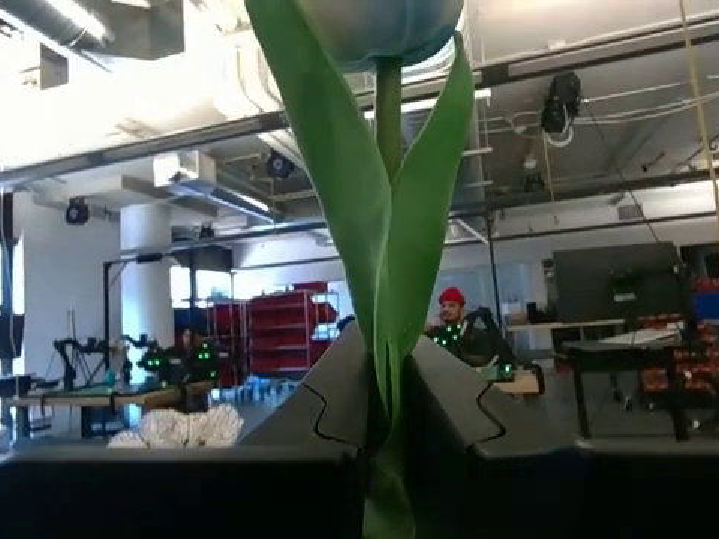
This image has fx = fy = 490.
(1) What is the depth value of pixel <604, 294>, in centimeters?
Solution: 275.7 cm
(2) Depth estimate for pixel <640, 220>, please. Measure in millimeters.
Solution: 5120 mm
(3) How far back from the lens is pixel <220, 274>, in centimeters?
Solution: 534.6 cm
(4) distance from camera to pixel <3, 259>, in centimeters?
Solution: 471.8 cm
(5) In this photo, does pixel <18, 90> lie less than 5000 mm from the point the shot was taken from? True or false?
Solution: True
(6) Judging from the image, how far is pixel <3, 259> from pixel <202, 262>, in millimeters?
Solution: 1938 mm
